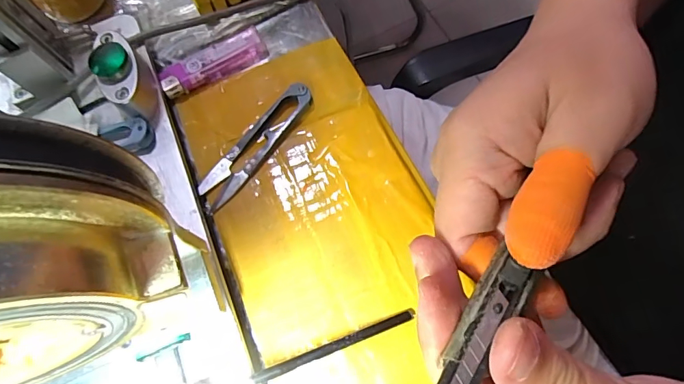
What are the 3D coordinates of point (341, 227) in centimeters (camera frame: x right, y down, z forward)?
(0.0, 2.1, 26.3)

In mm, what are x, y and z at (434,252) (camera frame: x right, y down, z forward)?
(34, 23, 166)

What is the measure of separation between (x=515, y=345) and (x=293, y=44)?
0.856 ft

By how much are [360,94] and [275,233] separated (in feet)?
0.364

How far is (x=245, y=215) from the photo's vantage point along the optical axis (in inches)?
10.89

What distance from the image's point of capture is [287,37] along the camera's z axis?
325 mm

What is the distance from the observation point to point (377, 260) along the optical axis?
0.836ft

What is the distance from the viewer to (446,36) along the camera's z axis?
1.281 meters

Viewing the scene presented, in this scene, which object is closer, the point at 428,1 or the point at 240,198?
the point at 240,198

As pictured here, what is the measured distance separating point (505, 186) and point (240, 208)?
0.544 feet

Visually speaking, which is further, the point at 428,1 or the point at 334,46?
the point at 428,1

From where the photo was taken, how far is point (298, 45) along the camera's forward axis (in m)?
0.323

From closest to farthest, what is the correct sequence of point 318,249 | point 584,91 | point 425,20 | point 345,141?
1. point 584,91
2. point 318,249
3. point 345,141
4. point 425,20

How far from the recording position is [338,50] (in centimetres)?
32.0

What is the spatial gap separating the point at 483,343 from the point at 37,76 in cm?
30.2

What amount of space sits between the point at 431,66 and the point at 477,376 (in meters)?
0.357

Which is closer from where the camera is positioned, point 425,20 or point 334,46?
point 334,46

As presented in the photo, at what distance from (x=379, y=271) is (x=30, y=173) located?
186 millimetres

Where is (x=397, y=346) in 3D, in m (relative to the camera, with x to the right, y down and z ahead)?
(0.029, 0.082, 0.236)

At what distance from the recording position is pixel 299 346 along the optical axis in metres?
0.242

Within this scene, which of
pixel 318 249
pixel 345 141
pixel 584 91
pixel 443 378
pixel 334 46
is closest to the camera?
pixel 443 378

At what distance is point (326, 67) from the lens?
31.1 cm

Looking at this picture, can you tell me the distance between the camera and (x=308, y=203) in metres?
0.273
